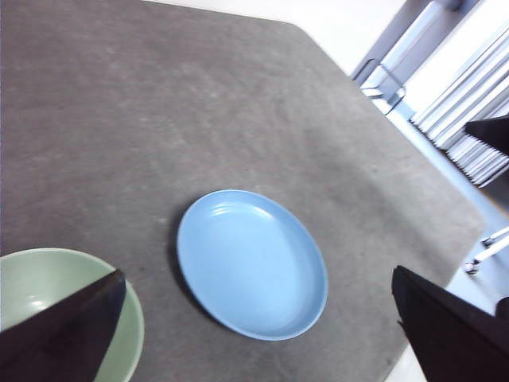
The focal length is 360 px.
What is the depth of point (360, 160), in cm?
78.1
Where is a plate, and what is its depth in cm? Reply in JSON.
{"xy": [252, 263], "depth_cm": 45.2}
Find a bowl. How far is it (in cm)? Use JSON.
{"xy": [60, 275], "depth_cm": 31.0}
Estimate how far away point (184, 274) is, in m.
0.379
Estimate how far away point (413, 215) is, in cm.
74.4
